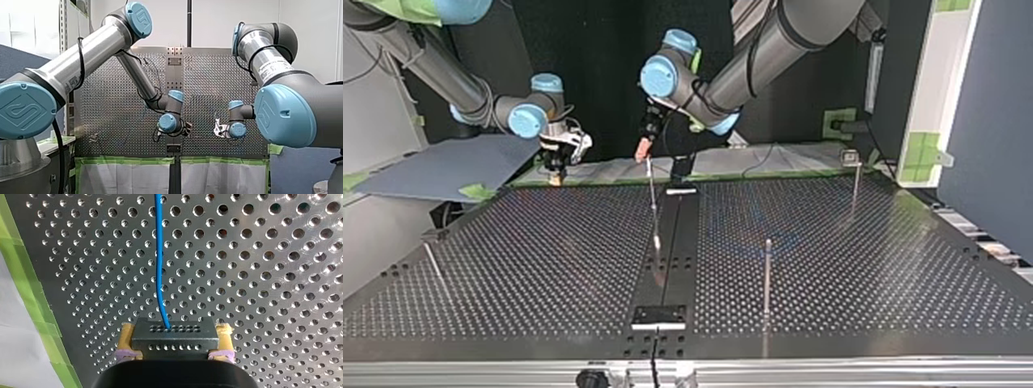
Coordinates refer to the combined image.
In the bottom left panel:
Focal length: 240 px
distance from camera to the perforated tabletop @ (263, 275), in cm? ~22.7 cm
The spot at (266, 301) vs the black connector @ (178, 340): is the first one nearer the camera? No
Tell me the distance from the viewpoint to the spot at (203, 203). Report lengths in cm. ~20.1 cm
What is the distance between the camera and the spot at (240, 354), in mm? ~290 mm
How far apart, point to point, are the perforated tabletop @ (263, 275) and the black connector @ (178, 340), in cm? ~14.5 cm
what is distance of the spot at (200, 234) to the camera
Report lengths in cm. ~22.1 cm
